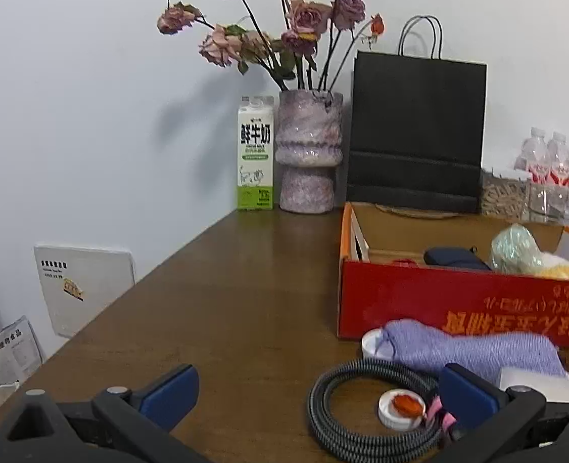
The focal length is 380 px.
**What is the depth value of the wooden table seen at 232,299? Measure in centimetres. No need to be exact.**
38 cm.

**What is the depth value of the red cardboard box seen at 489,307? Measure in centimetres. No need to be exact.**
27 cm.

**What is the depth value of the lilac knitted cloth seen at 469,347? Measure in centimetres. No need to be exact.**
22 cm.

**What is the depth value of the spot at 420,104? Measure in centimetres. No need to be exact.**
65 cm.

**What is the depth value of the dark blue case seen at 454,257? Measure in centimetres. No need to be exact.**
42 cm.

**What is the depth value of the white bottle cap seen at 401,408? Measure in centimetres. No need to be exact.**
21 cm.

